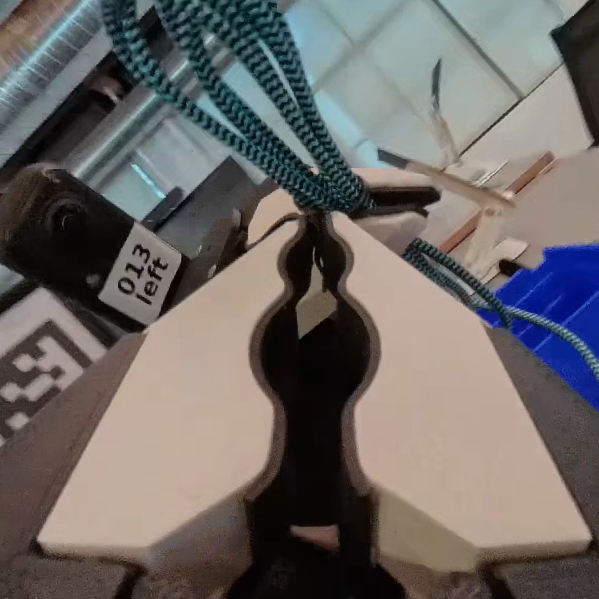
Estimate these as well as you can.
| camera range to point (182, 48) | 4.5 in |
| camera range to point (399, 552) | 2.8 in |
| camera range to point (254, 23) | 4.5 in |
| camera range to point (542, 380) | 3.3 in |
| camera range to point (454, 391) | 3.3 in |
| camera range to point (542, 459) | 2.9 in |
